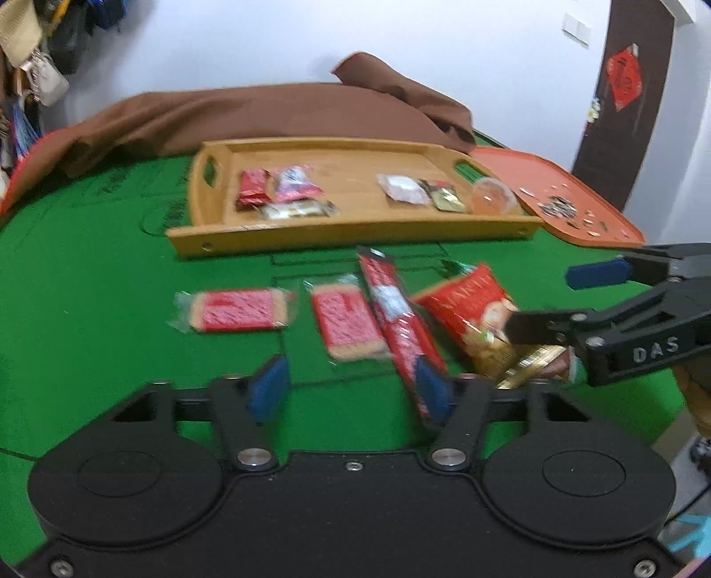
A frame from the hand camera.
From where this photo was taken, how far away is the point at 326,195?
Roughly 13.4 inches
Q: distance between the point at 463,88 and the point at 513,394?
Roughly 46.5 inches
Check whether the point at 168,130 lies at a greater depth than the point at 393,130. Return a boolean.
False
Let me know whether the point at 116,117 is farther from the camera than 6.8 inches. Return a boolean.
True
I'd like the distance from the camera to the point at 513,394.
Roughly 3.5 inches
